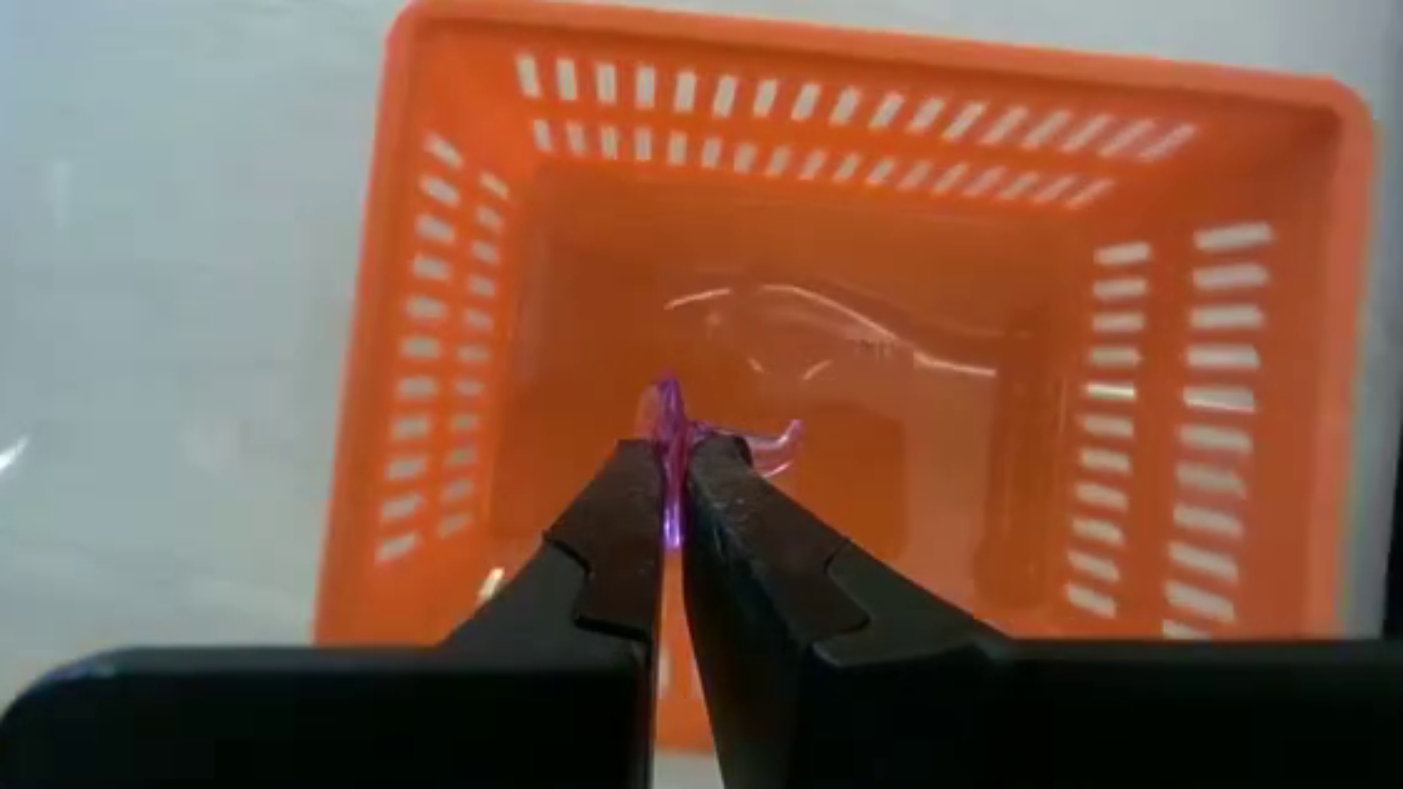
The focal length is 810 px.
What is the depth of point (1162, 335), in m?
0.15
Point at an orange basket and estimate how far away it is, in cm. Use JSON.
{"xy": [865, 53], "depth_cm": 12.6}
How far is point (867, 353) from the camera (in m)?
0.18
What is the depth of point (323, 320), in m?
0.18
